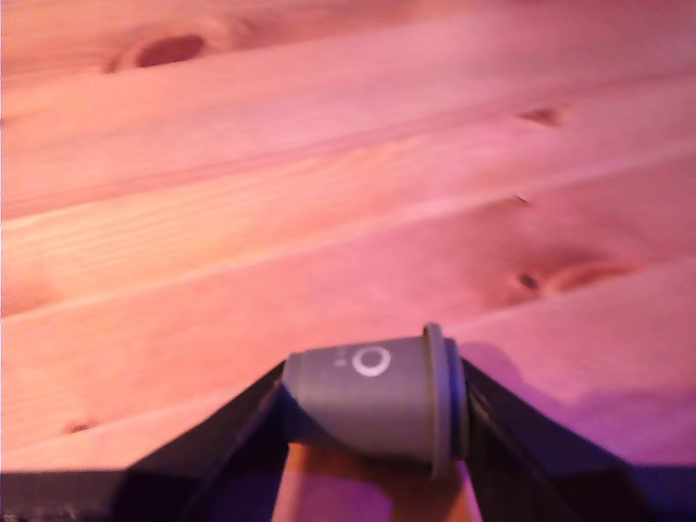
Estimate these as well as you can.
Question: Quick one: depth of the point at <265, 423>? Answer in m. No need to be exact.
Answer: Around 0.11 meters

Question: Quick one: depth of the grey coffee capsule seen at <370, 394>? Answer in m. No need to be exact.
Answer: Around 0.11 meters

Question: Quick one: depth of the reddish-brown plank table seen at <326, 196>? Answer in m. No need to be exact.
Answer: Around 0.20 meters

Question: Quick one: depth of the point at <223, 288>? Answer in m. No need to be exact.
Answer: Around 0.18 meters

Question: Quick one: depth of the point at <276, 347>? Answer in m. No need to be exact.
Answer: Around 0.16 meters

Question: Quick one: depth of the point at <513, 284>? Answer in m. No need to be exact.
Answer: Around 0.17 meters

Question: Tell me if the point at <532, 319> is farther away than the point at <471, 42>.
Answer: No

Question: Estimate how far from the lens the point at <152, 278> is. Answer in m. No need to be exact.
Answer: Around 0.18 meters

